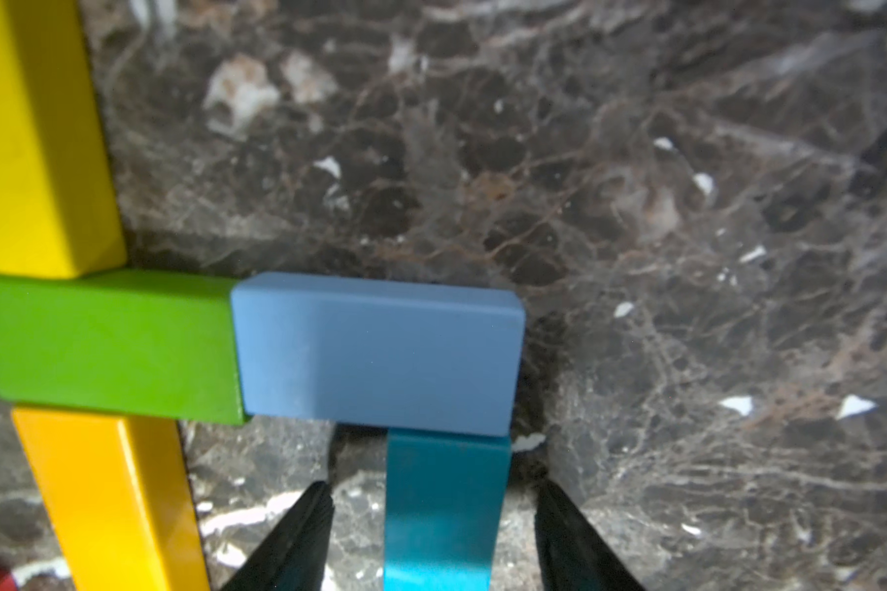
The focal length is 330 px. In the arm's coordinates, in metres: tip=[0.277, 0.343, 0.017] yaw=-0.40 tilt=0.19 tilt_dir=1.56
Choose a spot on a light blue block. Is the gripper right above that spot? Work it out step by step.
Light blue block: pixel (377, 352)
Where the gripper would land: (433, 490)
Gap right in the image ≈ -0.011 m
Gap up in the image ≈ 0.046 m
Image right, in the arm's axes = (cos(yaw), sin(yaw)) = (cos(-0.40), sin(-0.40)) = (0.921, -0.389)
Image up, in the arm's axes = (-sin(yaw), cos(yaw)) = (0.389, 0.921)
Move = gap right · image right + gap up · image up = -0.011 · (0.921, -0.389) + 0.046 · (0.389, 0.921) = (0.008, 0.047) m
New position = tip + move = (0.277, 0.343) + (0.008, 0.047) = (0.285, 0.390) m
Distance to move = √(0.008² + 0.047²) = 0.048 m
Lined up (within 0.02 m)? 0.048 ≥ 0.02, so no
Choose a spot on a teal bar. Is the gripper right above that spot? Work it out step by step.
Teal bar: pixel (444, 512)
Where the gripper would land: (433, 490)
Gap right in the image ≈ 0.004 m
Gap up in the image ≈ 0.004 m
Image right, in the arm's axes = (cos(yaw), sin(yaw)) = (cos(-0.40), sin(-0.40)) = (0.921, -0.389)
Image up, in the arm's axes = (-sin(yaw), cos(yaw)) = (0.389, 0.921)
Move = gap right · image right + gap up · image up = 0.004 · (0.921, -0.389) + 0.004 · (0.389, 0.921) = (0.005, 0.002) m
New position = tip + move = (0.277, 0.343) + (0.005, 0.002) = (0.282, 0.345) m
Distance to move = √(0.005² + 0.002²) = 0.005 m
Lined up (within 0.02 m)? 0.005 < 0.02, so yes
